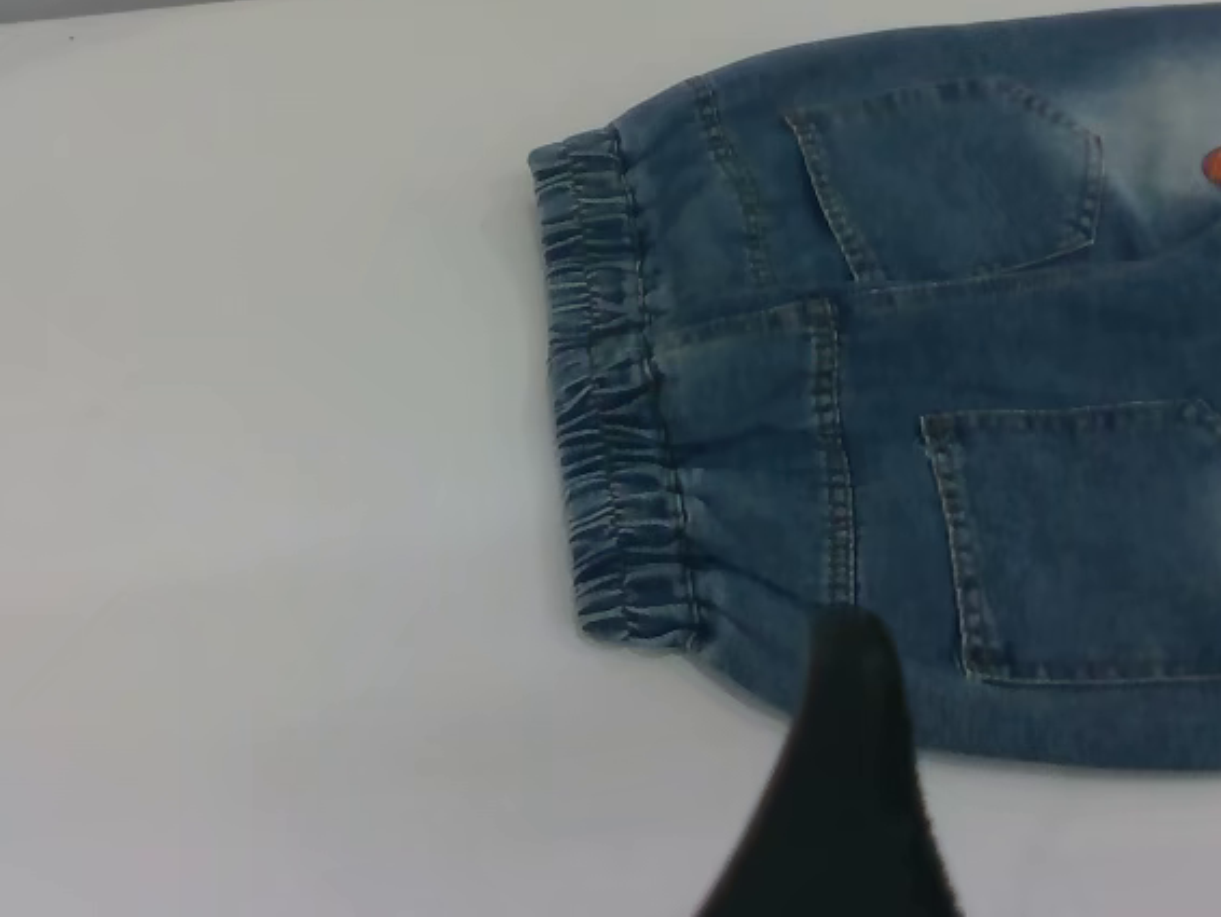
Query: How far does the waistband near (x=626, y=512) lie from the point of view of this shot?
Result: 48.7 cm
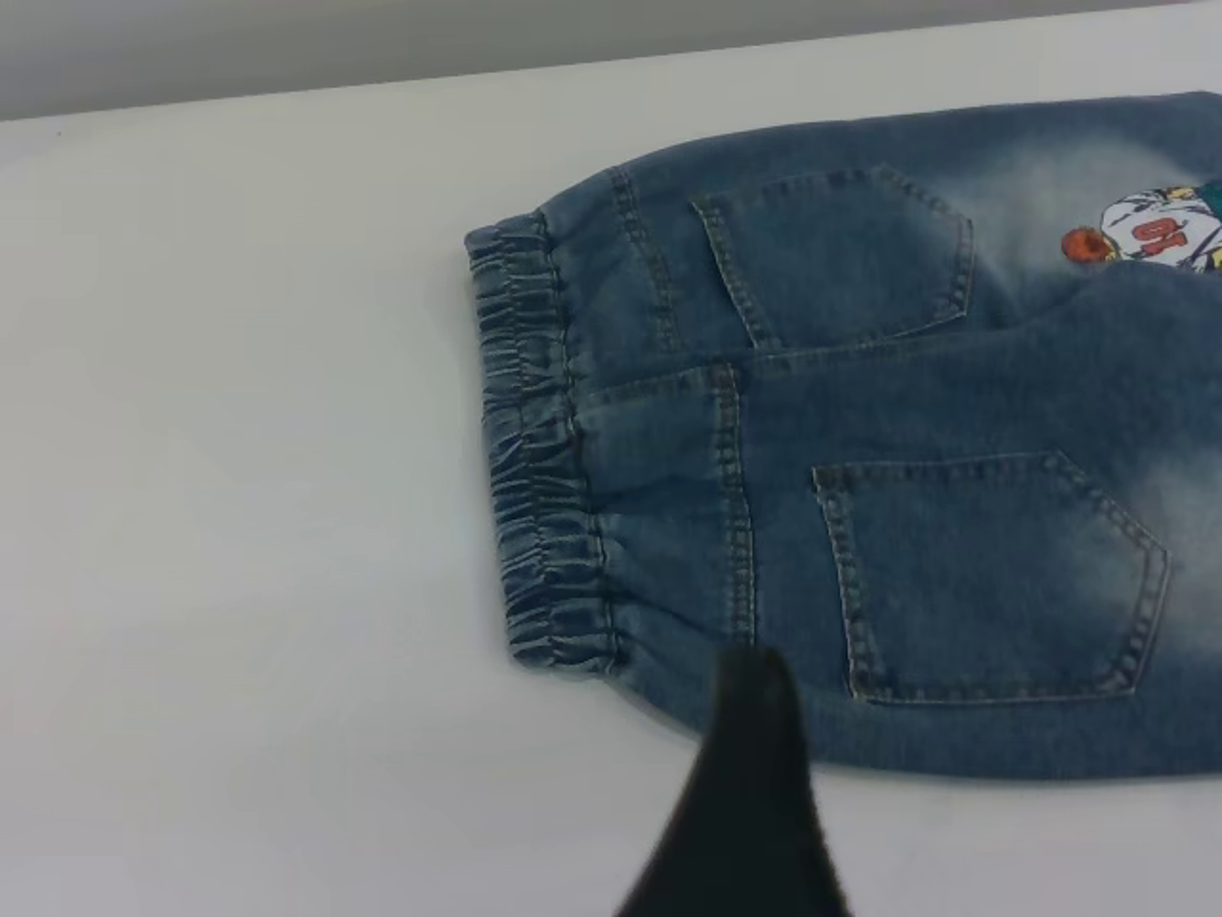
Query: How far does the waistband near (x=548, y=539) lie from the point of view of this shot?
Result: 49.0 cm
